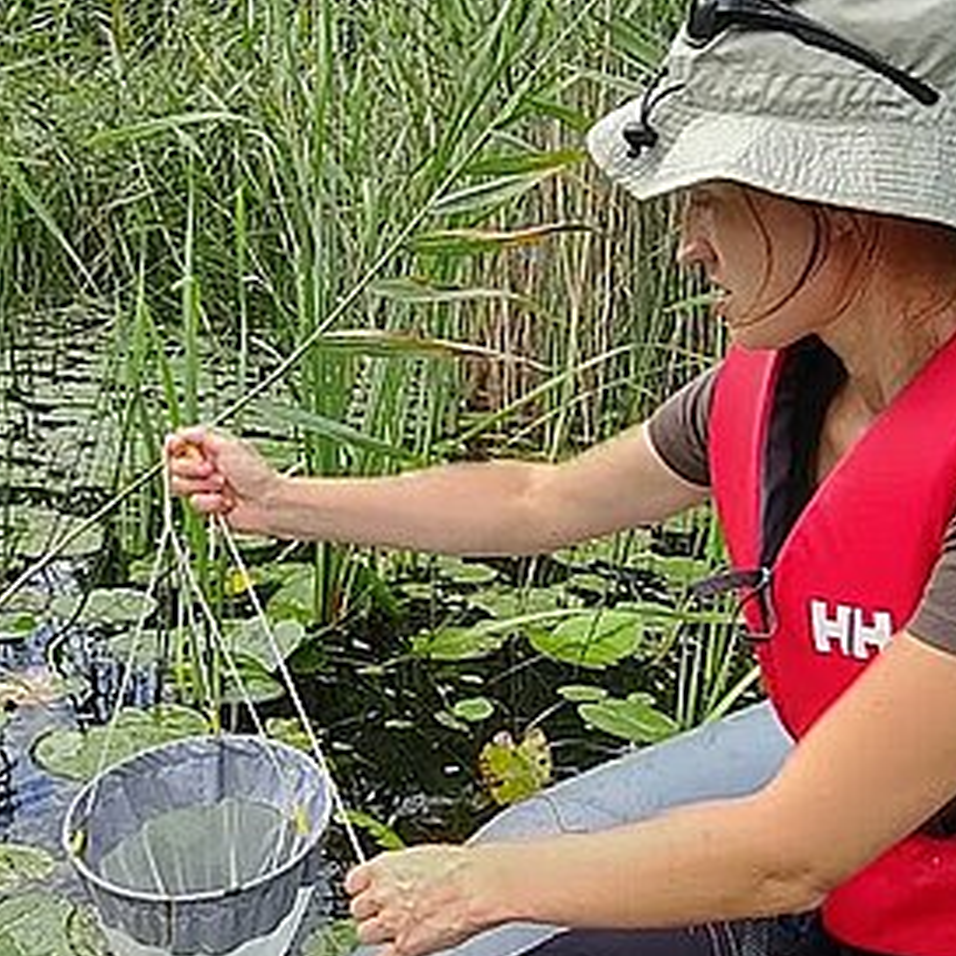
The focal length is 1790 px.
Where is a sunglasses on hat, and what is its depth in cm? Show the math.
Location: (765, 15)
Edges: (681, 36), (940, 92)
Size in pixels = √((940 − 681)² + (92 − 36)²) = 265 px
Physical size ≈ 16.8 cm
Depth = focal length × physical size ÷ size in pixels = 1790 × 16.8 ÷ 265 = 113.5 cm
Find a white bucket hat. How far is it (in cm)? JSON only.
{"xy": [859, 71], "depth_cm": 108.2}
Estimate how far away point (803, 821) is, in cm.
102.9
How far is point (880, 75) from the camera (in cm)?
108.0
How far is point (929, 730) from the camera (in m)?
1.02
